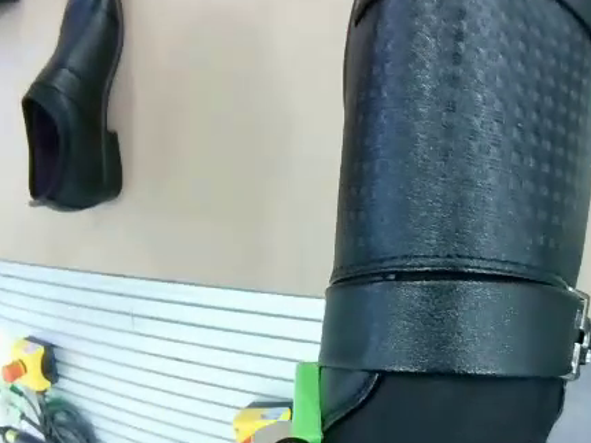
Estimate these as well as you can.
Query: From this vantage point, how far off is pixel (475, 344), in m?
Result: ~0.092 meters
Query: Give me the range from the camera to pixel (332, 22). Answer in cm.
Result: ~40.1 centimeters
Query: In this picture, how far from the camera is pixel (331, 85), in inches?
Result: ~16.2 inches
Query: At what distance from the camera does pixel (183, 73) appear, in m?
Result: ~0.465 meters
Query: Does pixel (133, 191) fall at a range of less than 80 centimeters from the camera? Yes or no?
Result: Yes
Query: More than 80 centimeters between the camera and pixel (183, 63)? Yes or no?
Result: No
